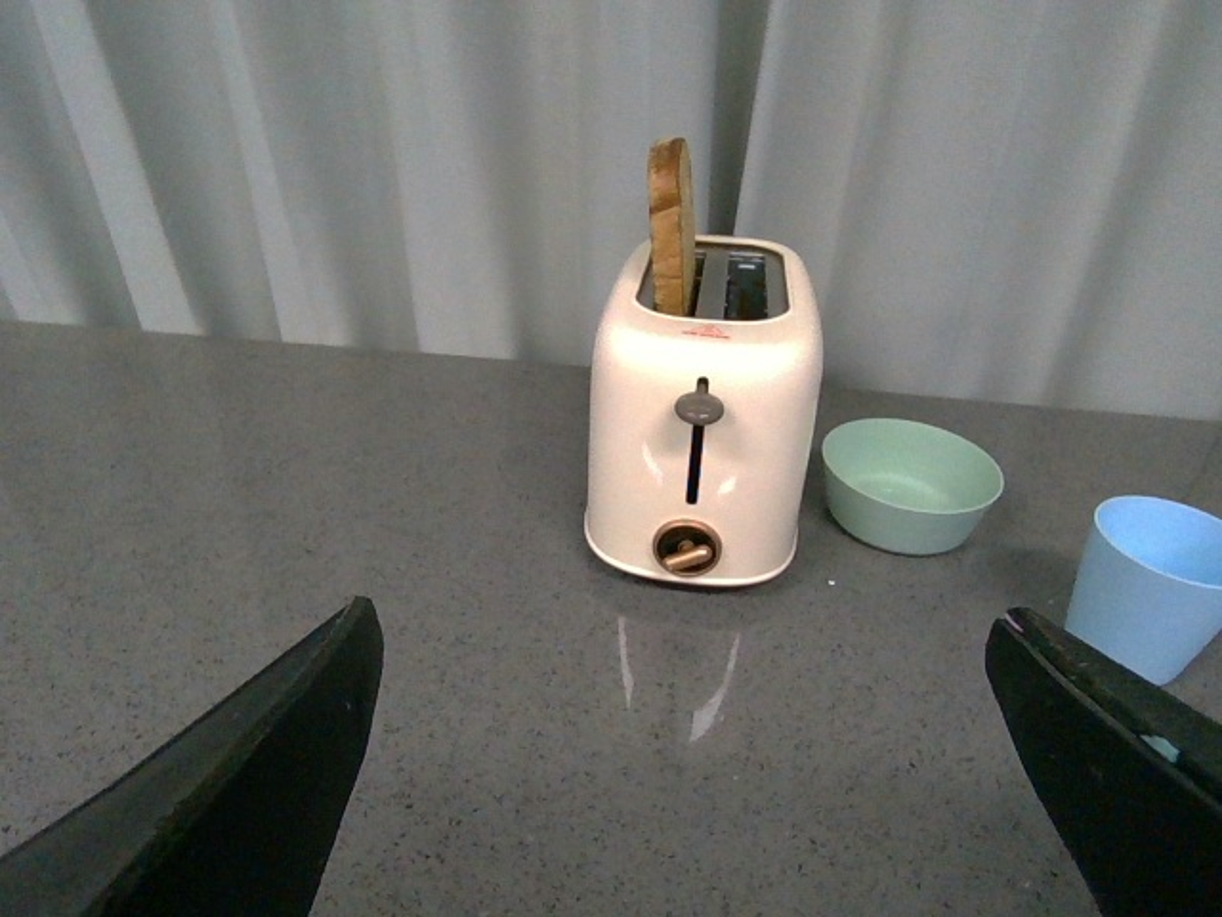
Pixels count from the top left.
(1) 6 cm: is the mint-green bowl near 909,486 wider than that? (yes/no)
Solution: yes
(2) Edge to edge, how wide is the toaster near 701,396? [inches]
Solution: 4.7 in
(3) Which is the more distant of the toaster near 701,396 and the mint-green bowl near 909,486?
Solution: the mint-green bowl
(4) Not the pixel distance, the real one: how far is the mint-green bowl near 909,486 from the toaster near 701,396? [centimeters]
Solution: 27.0 cm
